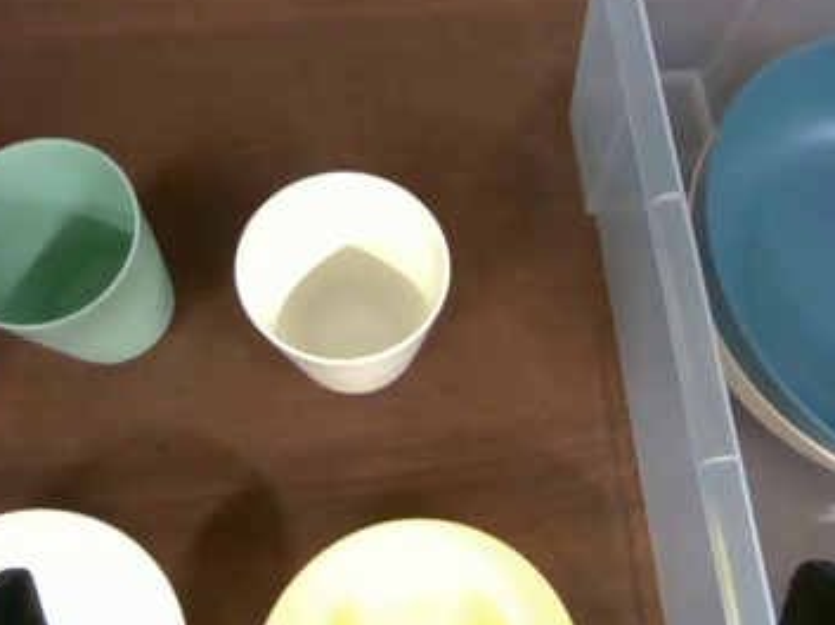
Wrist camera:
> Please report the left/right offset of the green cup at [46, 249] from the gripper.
Left: 16.8 cm.
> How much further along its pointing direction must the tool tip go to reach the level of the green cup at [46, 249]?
25.1 cm.
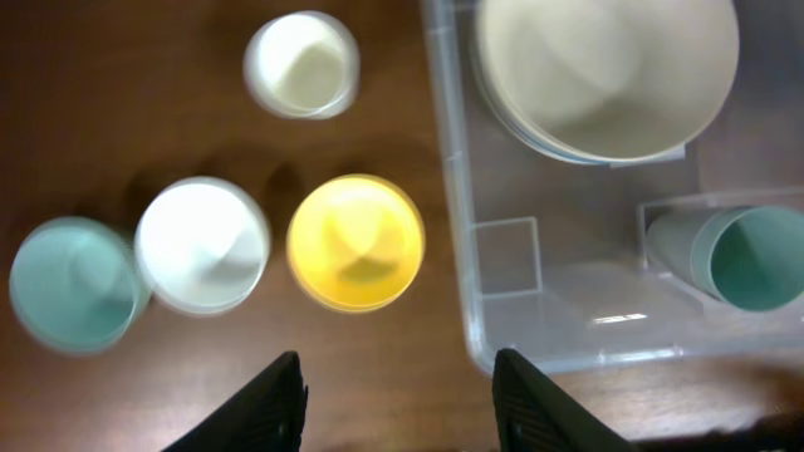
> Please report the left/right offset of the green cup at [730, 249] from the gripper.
Right: 28.6 cm.
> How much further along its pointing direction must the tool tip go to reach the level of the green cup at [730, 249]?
23.9 cm.
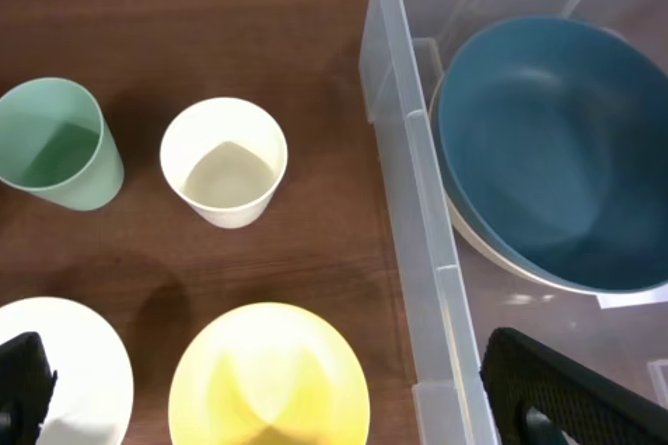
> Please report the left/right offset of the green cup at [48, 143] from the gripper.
Left: 16.8 cm.
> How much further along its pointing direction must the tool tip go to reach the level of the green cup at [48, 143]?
25.1 cm.
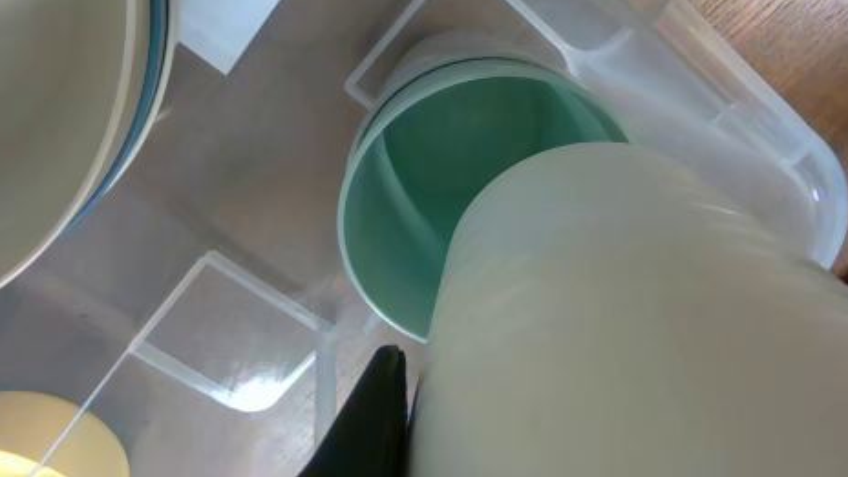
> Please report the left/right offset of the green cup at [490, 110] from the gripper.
Right: 2.6 cm.
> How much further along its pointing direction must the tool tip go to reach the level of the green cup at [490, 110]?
15.2 cm.
